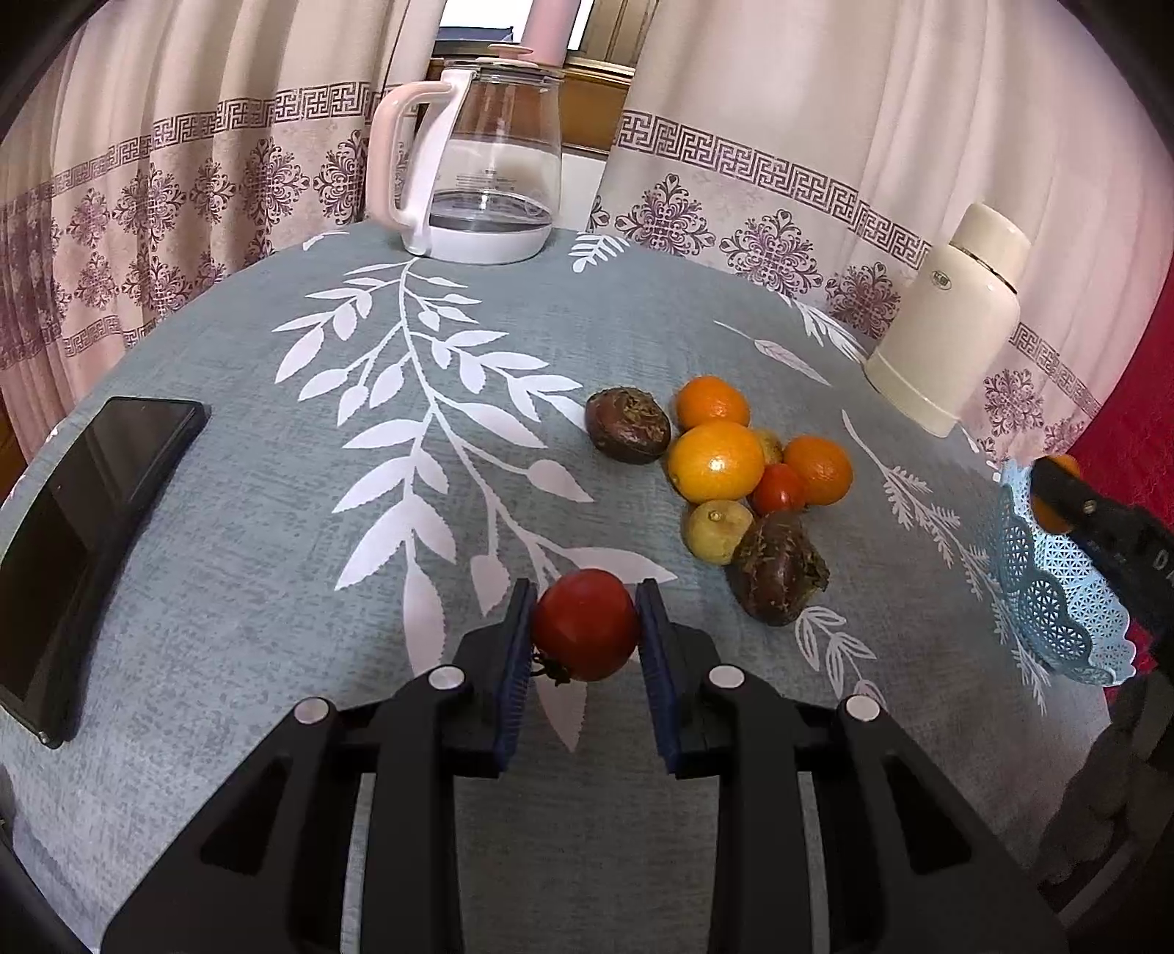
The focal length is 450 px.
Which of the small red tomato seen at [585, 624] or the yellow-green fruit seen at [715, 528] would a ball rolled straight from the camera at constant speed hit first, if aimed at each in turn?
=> The small red tomato.
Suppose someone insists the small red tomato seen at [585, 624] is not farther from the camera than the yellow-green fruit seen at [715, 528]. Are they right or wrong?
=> Right.
